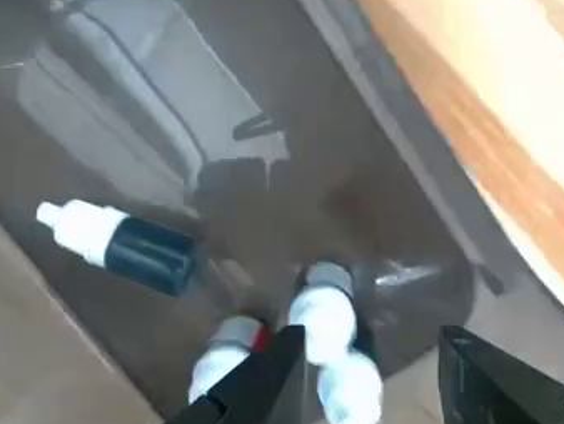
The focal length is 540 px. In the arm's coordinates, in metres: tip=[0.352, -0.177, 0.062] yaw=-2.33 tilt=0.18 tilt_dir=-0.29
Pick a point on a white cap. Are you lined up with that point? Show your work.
White cap: at (80, 221)
Going straight down, the gripper lands at: (376, 270)
Gap right in the picture ~ -0.087 m
Gap up in the picture ~ 0.018 m
Picture right, in the arm's axes = (cos(yaw), sin(yaw)) = (cos(-2.33), sin(-2.33)) = (-0.688, -0.725)
Picture up, in the arm's axes = (-sin(yaw), cos(yaw)) = (0.725, -0.688)
Move = gap right * picture right + gap up * picture up = -0.087 * (-0.688, -0.725) + 0.018 * (0.725, -0.688) = (0.073, 0.051) m
Goal = tip + move = (0.352, -0.177) + (0.073, 0.051) = (0.425, -0.126) m
Length of the move = sqrt(0.073**2 + 0.051**2) = 0.089 m
Lined up (within 0.02 m)? 0.089 >= 0.02, so no
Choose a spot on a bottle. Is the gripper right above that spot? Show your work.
Bottle: at (125, 244)
Going straight down, the gripper lands at: (376, 270)
Gap right in the picture ~ -0.073 m
Gap up in the picture ~ 0.012 m
Picture right, in the arm's axes = (cos(yaw), sin(yaw)) = (cos(-2.33), sin(-2.33)) = (-0.688, -0.725)
Picture up, in the arm's axes = (-sin(yaw), cos(yaw)) = (0.725, -0.688)
Move = gap right * picture right + gap up * picture up = -0.073 * (-0.688, -0.725) + 0.012 * (0.725, -0.688) = (0.059, 0.045) m
Goal = tip + move = (0.352, -0.177) + (0.059, 0.045) = (0.411, -0.132) m
Length of the move = sqrt(0.059**2 + 0.045**2) = 0.074 m
Lined up (within 0.02 m)? 0.074 >= 0.02, so no
